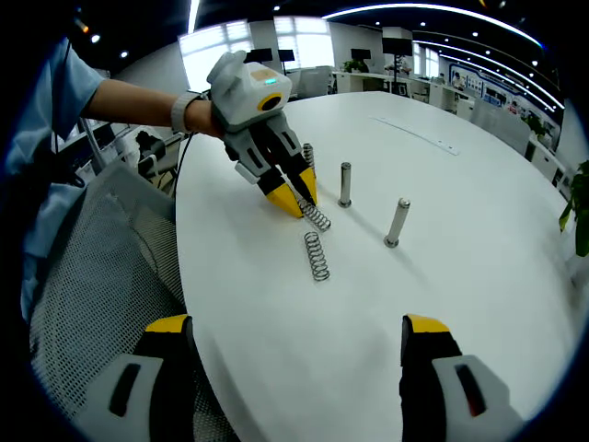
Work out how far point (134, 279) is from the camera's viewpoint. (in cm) 18.4
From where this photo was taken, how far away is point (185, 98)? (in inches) 6.9
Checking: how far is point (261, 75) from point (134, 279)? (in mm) 284
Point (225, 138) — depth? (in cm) 18.7
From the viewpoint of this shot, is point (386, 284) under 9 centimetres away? No
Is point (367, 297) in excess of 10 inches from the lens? No
